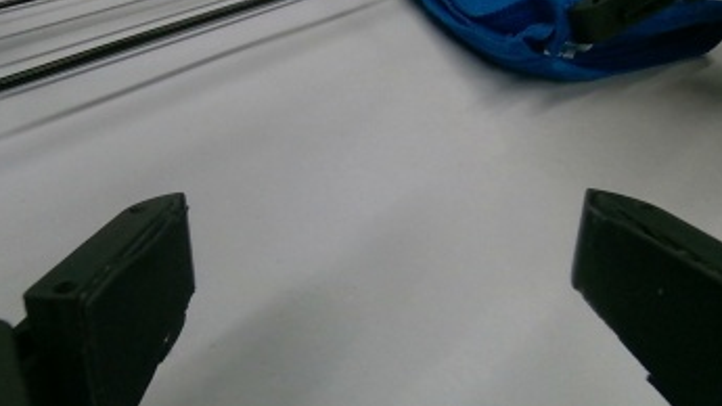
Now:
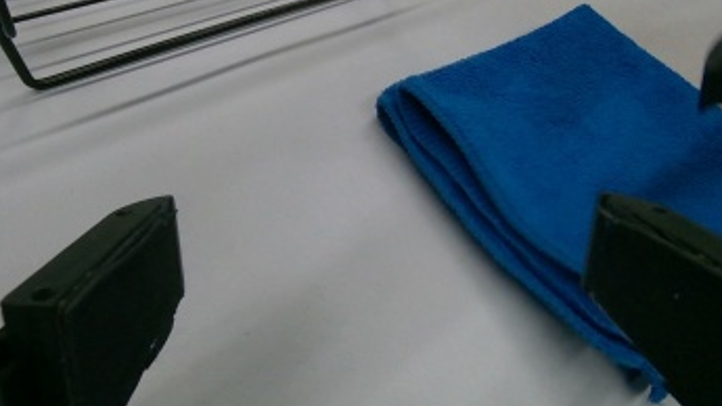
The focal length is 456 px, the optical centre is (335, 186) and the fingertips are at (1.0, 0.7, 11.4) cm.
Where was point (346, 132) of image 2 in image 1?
[324, 128]
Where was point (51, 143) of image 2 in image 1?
[1, 149]
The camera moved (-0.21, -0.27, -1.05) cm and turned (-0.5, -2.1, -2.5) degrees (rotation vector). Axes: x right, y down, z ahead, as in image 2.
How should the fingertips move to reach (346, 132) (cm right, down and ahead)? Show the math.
In image 1: (324, 128)
Lens distortion: small
Without the rotation = (324, 128) rotated by (0.5, 2.1, 2.5) degrees = (343, 124)
Parallax in y = 124 - 132 = -8 px, too small to triangulate
Estimated depth ≈ 20.0 cm
Right of the camera = (x - centre x) × depth / focal length = (346 - 335) × 20.0 / 456 = 0.5 cm
Down from the camera = (y - centre y) × depth / focal length = (132 - 186) × 20.0 / 456 = -2.4 cm
Offset = (right, down, depth) - fingertips = (0.5, -2.4, 20.0) - (1.0, 0.7, 11.4) = (-0.5, -3.1, 8.6) cm
Between the fingers? no
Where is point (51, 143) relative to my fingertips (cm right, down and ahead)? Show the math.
In image 1: (1, 149)
Lens distortion: small
Without the rotation = (1, 149) rotated by (0.5, 2.1, 2.5) degrees = (28, 132)
Parallax in x = 28 - 51 = -23 px
Pixels from centre = 28 - 335 = -307 px
Depth = (focal length × move right - pixels from centre × move ahead) / parallax = (456 × (-0.21) - (-307) × (-1.05)) / (-23) = (-95.76 - 322.35) / (-23) = -418.11 / (-23) = 18.2 cm
Right of the camera ≈ -11.5 cm
Down from the camera ≈ -1.7 cm
Offset = (right, down, depth) - fingertips = (-11.5, -1.7, 18.2) - (1.0, 0.7, 11.4) = (-12.5, -2.4, 6.8) cm
Between the fingers? no
